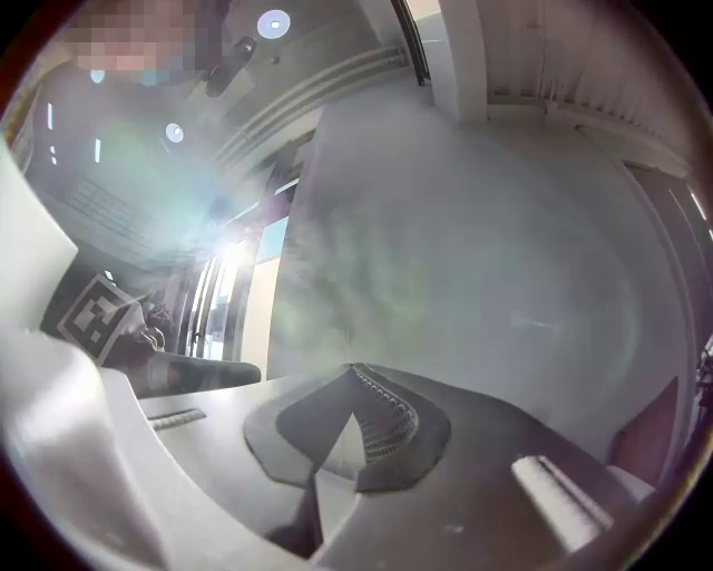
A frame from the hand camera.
camera to the point at (x=282, y=147) distance pls
I need it in feet. Number only.
8.4
camera to the point at (x=244, y=171) distance pls
I need it in feet. Number only.
9.5
camera to the point at (x=275, y=186) distance pls
I need it in feet. Number only.
6.6
camera to the point at (x=499, y=248) distance pls
I need it in feet. Number only.
1.6
